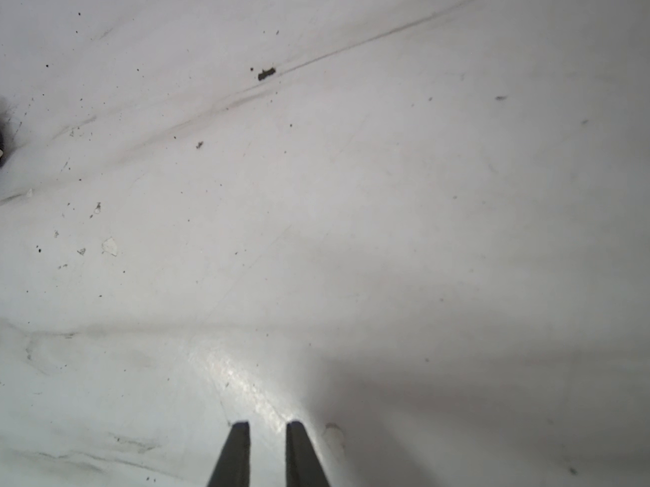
Estimate the camera's range to the surface at (581, 144). [cm] Answer in JSON.
Answer: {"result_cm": 10.5}
For my depth test, please say which of the surface at (41, 64) and the surface at (290, 152) is the farther object. Answer in JSON.
Answer: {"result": "surface at (41, 64)"}
Please tell me the depth of the surface at (571, 383) as seen from the camera. [cm] Answer in JSON.
Answer: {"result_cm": 9.8}
Tell me how far into the scene the surface at (65, 385) sits, measured from the camera. [cm] Answer in JSON.
Answer: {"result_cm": 15.5}
The surface at (482, 337) or the surface at (73, 169), which one's closer? Answer in JSON.
Answer: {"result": "surface at (482, 337)"}
